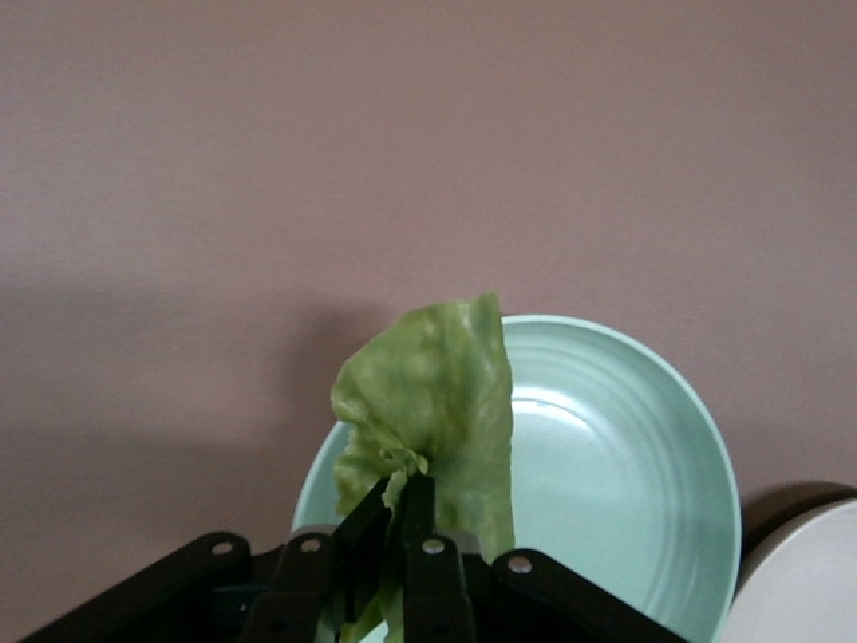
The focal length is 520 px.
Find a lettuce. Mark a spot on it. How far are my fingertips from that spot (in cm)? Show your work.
Where the fingertips would meet: pixel (400, 523), depth ≈ 16.4 cm
Lettuce: pixel (423, 394), depth ≈ 15.3 cm
Forward = object depth − fingertip depth = 15.3 − 16.4 = -1.1 cm
Right of the fingertips ≈ 0.8 cm
Down from the fingertips ≈ -4.2 cm
Distance = √(forward² + right² + down²) = √((-1.1)² + 0.8² + (-4.2)²) = 4.4 cm
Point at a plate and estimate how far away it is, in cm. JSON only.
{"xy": [626, 494], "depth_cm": 23.3}
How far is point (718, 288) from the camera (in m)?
0.260
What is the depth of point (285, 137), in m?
0.215
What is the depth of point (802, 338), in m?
0.270
